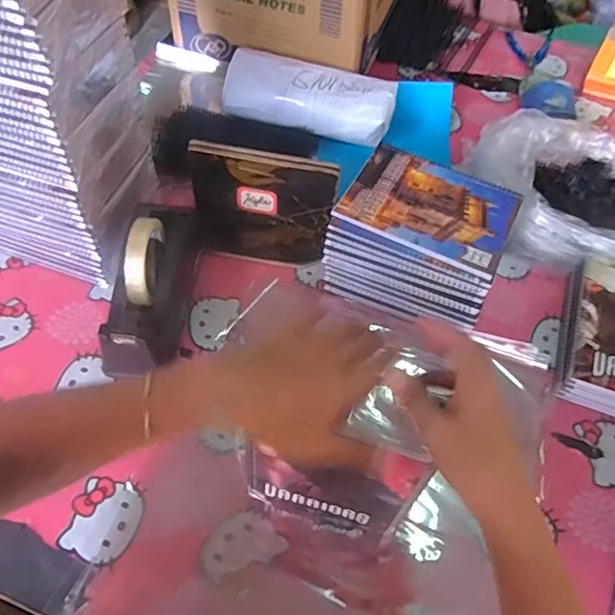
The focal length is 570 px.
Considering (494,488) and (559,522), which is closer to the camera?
(494,488)

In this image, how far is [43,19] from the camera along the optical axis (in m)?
0.484

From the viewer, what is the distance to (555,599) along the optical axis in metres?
0.338

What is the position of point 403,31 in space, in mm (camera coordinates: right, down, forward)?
(188, -543, 1099)

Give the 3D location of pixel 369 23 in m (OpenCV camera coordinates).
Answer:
(0.106, -0.487, 0.958)

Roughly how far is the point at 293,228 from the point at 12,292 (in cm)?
38.9

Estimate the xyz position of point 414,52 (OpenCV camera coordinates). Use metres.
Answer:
(0.206, -0.492, 1.080)

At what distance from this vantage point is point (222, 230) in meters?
0.805

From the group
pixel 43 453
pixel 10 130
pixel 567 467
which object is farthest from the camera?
pixel 567 467

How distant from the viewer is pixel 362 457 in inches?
16.14

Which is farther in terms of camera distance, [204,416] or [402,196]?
[402,196]

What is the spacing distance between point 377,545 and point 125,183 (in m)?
0.516

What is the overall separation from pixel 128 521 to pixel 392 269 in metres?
0.409

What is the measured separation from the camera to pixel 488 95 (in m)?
1.049

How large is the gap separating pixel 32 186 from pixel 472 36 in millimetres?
933

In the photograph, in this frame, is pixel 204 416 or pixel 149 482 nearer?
pixel 204 416

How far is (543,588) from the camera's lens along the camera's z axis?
34.2 centimetres

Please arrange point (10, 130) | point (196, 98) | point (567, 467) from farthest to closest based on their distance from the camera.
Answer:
point (196, 98) → point (567, 467) → point (10, 130)

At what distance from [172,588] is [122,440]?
0.965ft

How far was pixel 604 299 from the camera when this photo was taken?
0.717 meters

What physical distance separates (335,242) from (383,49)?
57.6 cm

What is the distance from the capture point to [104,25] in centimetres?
57.0

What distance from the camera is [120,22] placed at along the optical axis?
0.591m
